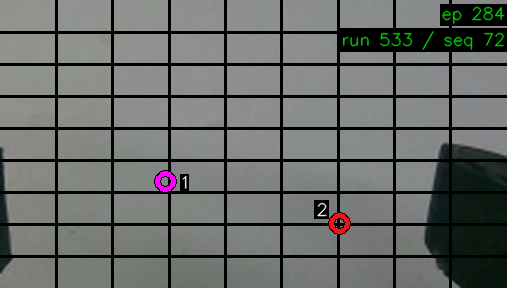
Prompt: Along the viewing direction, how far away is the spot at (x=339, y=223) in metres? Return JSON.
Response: {"estimate_m": 0.133}

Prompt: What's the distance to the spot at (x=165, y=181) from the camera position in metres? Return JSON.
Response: {"estimate_m": 0.135}

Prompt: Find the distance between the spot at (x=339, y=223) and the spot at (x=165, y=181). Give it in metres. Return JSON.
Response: {"estimate_m": 0.047}

